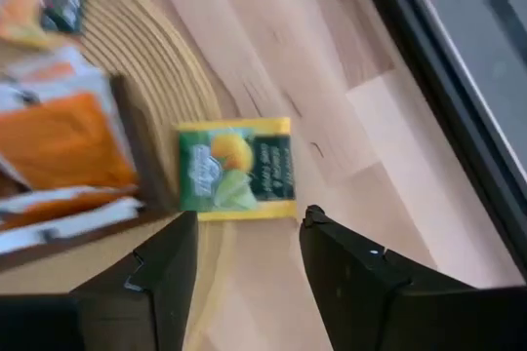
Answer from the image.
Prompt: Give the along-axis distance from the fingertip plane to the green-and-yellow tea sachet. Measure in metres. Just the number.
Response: 0.102

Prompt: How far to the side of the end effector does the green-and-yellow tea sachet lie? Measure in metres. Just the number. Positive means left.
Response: 0.003

